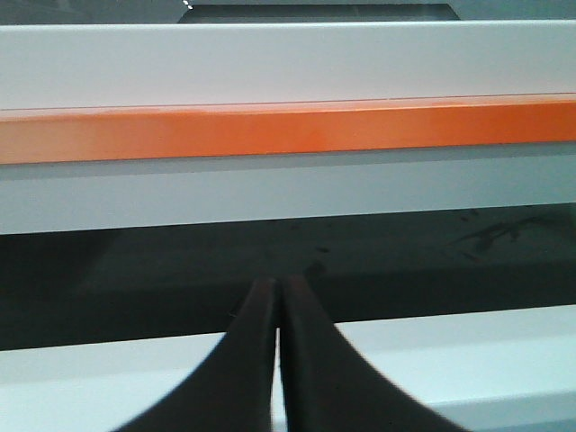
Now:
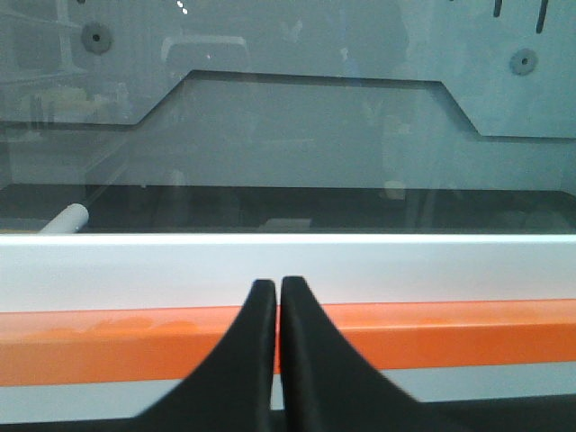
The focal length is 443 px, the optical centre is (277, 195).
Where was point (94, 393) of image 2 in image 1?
[110, 197]
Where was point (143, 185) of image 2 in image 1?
hidden
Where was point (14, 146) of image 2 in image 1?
hidden
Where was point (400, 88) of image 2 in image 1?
[403, 13]
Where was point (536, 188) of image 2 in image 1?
hidden
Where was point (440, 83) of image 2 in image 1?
[444, 5]
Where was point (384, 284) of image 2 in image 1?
[394, 77]
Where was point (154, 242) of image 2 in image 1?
[156, 29]
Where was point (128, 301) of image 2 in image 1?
[135, 98]
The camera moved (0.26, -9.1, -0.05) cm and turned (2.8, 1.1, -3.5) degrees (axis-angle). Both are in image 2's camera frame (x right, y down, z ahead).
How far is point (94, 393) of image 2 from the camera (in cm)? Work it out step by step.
Same point in image 1: (110, 197)
Lens distortion: small
Corrected for the turn = (110, 197) rotated by (-2.8, -1.1, 3.5) degrees = (100, 208)
Disparity in y = 208 - 393 = -185 px
Pixels from centre = 208 - 195 = 13 px
Depth = (focal length · move down - pixels from centre · move ahead) / disparity = (443 · (-9.1) - 13 · (-0.05)) / (-185) = (-4031.3 - (-0.65)) / (-185) = -4030.65 / (-185) = 21.8 cm
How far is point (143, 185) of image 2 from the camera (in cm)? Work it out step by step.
Same point in image 1: hidden, so can't triangulate
Depth ≈ 92.5 cm
